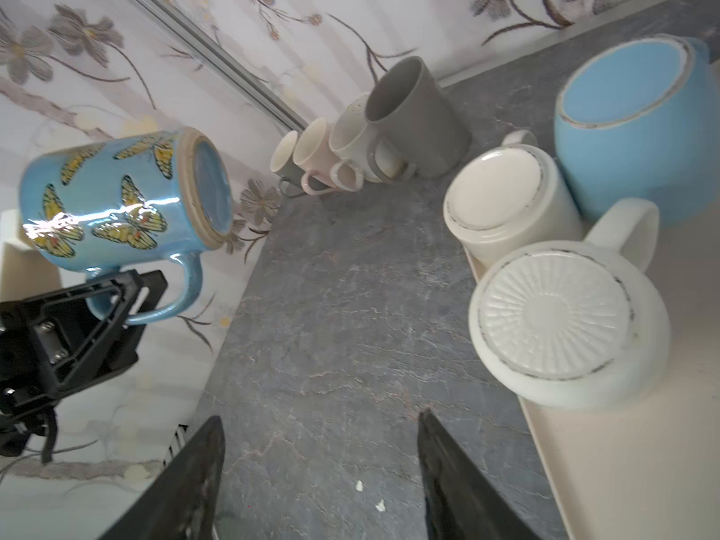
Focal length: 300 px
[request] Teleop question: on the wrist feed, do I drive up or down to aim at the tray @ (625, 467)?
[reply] Down.
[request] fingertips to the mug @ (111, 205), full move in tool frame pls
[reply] Left 12.5 cm; up 3.4 cm; forward 11.6 cm.
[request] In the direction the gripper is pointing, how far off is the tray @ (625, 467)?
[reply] 5.4 cm.
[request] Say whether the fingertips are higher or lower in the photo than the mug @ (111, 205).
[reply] Lower.
